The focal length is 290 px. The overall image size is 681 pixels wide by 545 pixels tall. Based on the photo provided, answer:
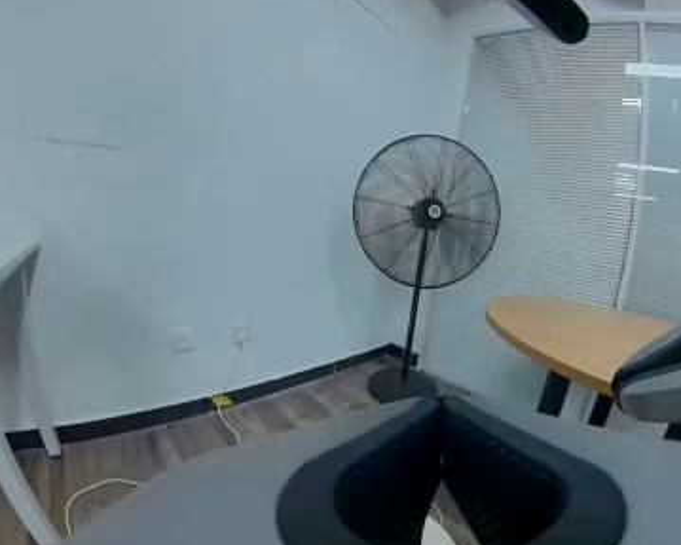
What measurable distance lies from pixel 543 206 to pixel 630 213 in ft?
1.60

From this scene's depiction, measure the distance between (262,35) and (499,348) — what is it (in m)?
2.07

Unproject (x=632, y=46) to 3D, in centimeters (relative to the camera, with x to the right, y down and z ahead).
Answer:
(149.9, -132.5, 77.5)

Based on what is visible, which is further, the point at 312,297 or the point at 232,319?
the point at 312,297

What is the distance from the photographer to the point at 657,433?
785 millimetres

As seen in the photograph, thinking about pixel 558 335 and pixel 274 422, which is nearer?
pixel 558 335

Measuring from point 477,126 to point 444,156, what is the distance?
54.1cm

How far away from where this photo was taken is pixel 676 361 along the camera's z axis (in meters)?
0.10

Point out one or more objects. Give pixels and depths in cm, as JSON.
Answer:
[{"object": "black pedestal fan", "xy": [425, 215], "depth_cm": 142.5}]

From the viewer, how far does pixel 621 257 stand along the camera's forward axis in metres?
0.98

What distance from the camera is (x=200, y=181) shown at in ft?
3.84

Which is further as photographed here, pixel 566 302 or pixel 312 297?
pixel 312 297

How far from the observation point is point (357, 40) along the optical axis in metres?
1.39

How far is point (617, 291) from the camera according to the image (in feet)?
3.27

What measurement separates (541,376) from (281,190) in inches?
67.86

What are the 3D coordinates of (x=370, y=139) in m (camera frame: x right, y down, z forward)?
(0.147, -0.788, 1.627)

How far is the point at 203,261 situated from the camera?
4.120 ft

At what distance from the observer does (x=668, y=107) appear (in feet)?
2.28
